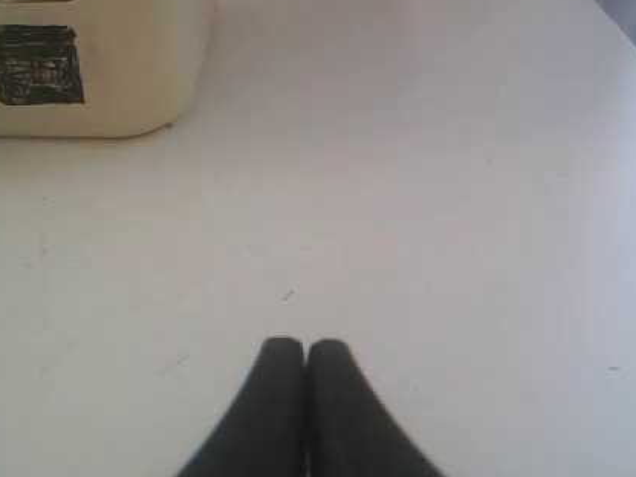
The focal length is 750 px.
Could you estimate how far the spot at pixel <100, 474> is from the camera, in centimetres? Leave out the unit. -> 29.2
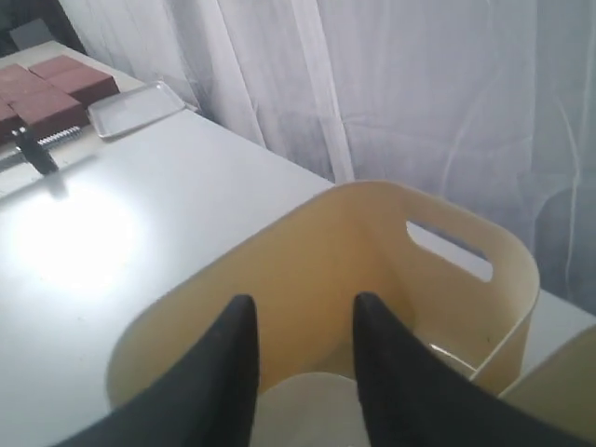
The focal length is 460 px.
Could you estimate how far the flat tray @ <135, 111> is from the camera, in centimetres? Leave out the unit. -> 99.9
